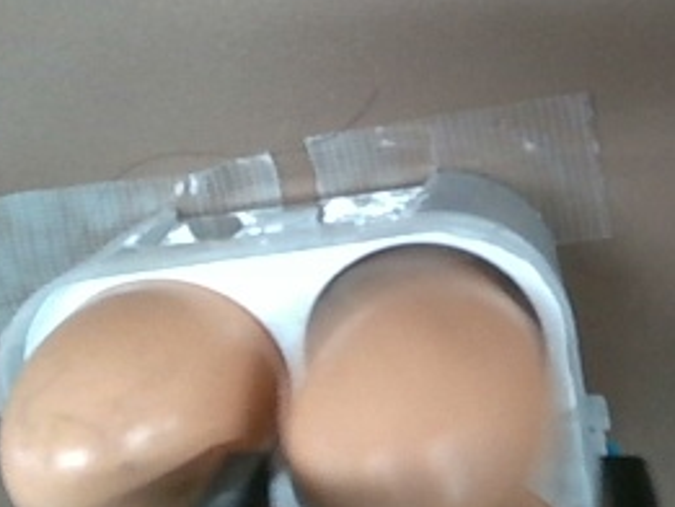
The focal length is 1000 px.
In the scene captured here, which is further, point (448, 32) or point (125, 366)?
point (448, 32)

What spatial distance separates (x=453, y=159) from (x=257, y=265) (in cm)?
4.6

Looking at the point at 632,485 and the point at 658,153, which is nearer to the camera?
the point at 632,485

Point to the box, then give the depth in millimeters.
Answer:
[536, 270], 165 millimeters

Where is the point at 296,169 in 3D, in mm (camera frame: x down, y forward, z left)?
(-17, 205, 8)

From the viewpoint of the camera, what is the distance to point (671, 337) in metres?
0.204

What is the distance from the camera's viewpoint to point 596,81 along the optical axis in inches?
7.41

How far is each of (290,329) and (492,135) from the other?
2.15 inches

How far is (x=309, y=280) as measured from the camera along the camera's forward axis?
178 mm

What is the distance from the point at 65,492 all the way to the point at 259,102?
0.263 ft

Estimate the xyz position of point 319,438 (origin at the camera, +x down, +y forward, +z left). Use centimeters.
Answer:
(2.6, 14.9, 0.2)

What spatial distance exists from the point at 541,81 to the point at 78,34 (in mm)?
91

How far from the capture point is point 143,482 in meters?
0.163

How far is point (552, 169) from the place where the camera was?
196mm

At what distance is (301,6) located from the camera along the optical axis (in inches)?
7.62

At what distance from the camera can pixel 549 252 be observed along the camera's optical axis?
19.3 centimetres

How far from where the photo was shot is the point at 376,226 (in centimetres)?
17.7

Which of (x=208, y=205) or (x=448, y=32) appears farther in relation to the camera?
(x=208, y=205)
